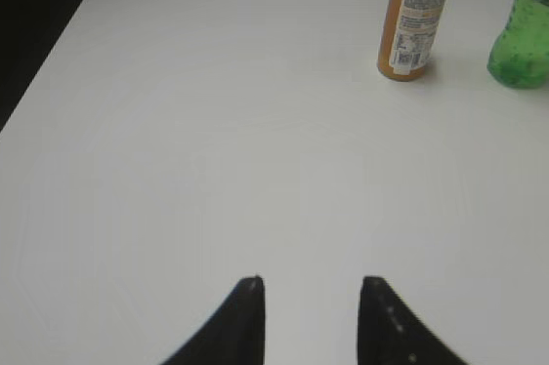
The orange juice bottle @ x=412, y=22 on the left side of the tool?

No.

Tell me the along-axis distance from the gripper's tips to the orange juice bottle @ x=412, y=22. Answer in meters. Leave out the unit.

0.366

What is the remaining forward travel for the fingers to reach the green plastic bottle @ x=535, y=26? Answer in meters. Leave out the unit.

0.363

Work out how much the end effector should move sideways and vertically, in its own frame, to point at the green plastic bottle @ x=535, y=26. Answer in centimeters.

right by 20.8; up by 5.4

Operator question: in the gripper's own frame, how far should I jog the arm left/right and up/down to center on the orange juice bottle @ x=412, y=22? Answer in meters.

right by 0.097; up by 0.058

